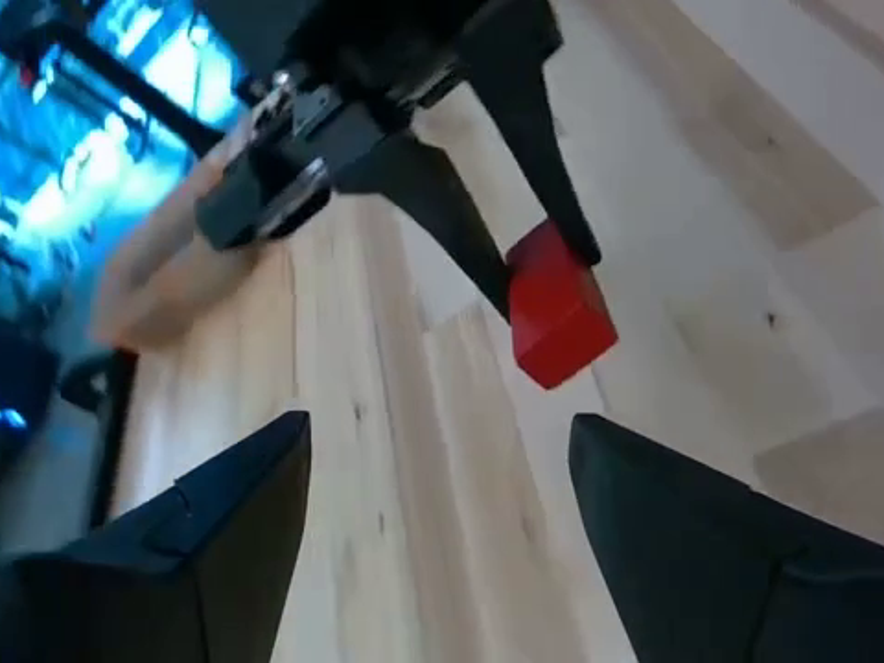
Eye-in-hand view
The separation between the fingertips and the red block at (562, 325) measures 6 cm.
